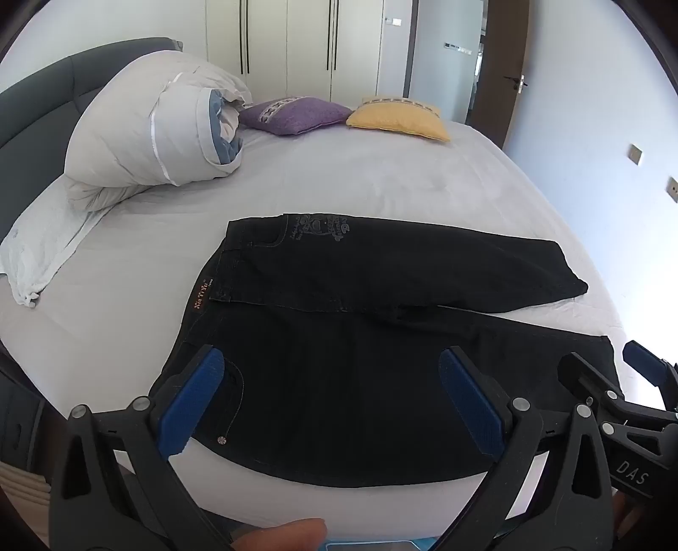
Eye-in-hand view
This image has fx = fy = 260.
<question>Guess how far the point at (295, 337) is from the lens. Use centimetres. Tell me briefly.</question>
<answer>Close to 30cm.</answer>
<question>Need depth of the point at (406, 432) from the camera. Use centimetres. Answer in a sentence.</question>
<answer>It's roughly 21cm from the lens.</answer>
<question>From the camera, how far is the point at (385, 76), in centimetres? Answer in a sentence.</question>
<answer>It's 234cm away.</answer>
